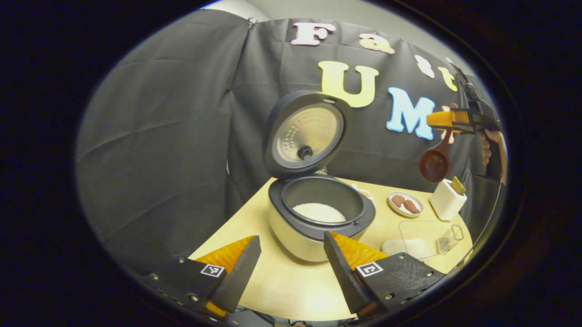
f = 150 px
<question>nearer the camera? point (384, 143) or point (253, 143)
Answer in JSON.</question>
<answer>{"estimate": "point (384, 143)"}</answer>
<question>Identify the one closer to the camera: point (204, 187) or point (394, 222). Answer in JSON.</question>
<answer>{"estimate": "point (394, 222)"}</answer>
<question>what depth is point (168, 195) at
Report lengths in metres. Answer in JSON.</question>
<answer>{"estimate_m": 0.508}</answer>
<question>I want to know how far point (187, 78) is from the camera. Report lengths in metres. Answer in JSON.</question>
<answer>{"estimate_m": 0.438}</answer>
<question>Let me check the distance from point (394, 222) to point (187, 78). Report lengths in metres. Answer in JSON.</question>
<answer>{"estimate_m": 1.211}</answer>
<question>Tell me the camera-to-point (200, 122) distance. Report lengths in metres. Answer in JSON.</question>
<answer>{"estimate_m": 0.621}</answer>
